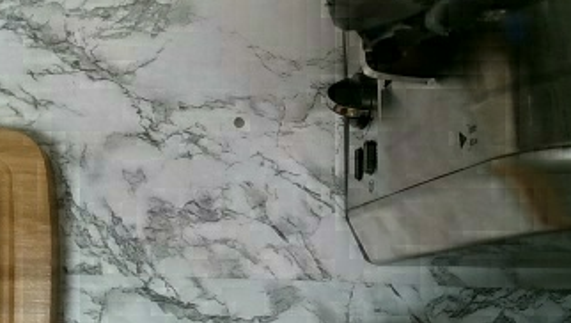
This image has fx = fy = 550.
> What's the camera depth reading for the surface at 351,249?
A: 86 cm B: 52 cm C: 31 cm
C
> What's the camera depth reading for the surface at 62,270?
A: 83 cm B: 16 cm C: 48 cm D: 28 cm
D
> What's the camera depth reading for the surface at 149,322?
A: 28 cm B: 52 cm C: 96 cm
A
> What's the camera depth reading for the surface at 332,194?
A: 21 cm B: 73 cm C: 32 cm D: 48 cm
C
